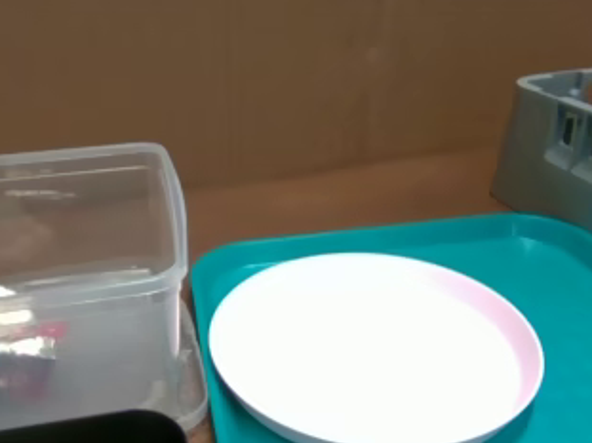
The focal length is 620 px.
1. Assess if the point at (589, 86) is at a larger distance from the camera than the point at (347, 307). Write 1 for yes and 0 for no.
1
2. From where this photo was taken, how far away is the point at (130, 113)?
Roughly 57.5 cm.
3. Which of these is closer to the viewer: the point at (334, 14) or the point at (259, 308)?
The point at (259, 308).
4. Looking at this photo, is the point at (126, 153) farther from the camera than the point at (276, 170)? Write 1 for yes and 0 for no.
0
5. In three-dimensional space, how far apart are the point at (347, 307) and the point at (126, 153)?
Roughly 18.1 cm.
